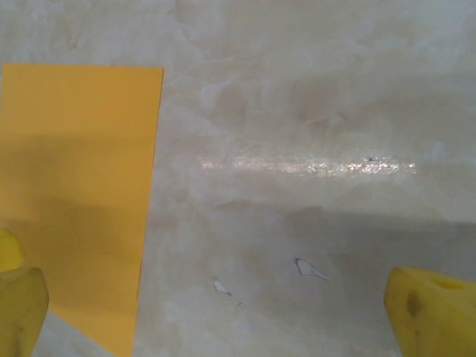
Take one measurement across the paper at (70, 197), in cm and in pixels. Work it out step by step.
Actual size ≈ 19.3 cm
Edge pixels: (60, 316), (82, 67)
Apparent size = √((82 - 60)² + (316 - 67)²) = 250 px
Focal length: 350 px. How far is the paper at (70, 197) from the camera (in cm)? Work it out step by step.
Depth = focal length × actual size / apparent size = 350 × 19.3 / 250 = 27.0 cm
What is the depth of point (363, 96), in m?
0.15
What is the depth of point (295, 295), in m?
0.17
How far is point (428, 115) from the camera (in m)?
0.14
